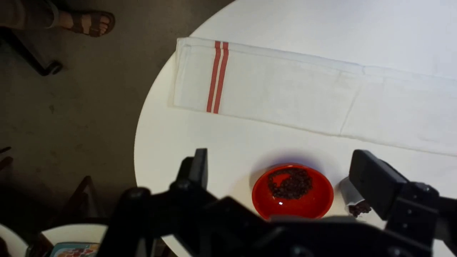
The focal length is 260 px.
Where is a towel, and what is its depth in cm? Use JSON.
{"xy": [386, 106], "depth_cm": 49.2}
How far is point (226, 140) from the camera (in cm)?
56.3
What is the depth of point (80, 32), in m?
1.217
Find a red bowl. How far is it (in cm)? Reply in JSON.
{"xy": [310, 206], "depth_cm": 59.3}
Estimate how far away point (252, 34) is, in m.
0.464
